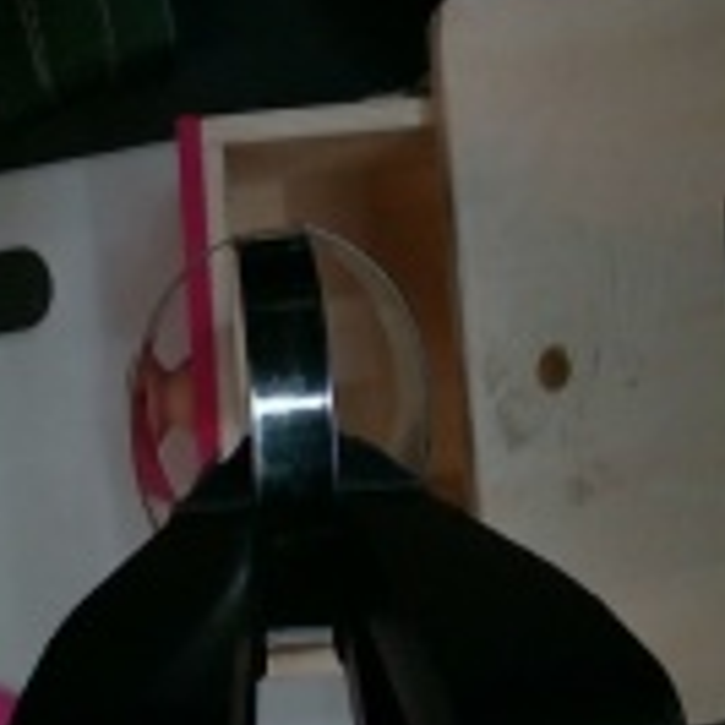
the dark green sushi roll seen at 35,35 distance from viewpoint - 0.264 metres
depth reading for point 695,629 - 0.233 metres
3D dist the dark green sushi roll seen at 35,35 to point 689,357 - 0.206 metres
point 160,193 z-depth - 0.309 metres
lens-to-point 471,487 distance - 0.224 metres
deeper object, point 62,357 vs point 689,357 - Point 62,357
